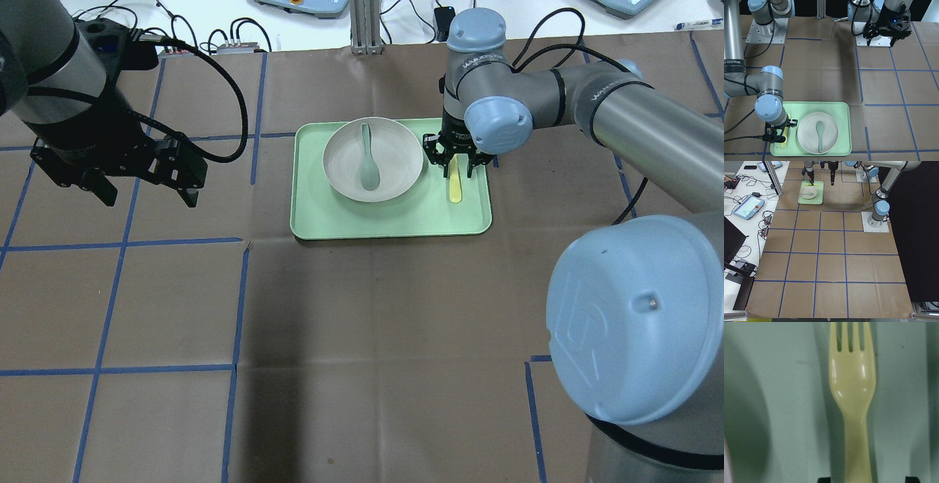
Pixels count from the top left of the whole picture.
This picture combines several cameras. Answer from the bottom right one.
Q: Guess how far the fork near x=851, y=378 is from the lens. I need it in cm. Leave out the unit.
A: 15
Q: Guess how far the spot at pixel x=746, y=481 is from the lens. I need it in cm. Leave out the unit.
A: 17
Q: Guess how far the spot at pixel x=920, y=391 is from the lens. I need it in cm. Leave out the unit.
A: 16
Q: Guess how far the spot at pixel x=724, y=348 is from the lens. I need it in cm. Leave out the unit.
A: 15
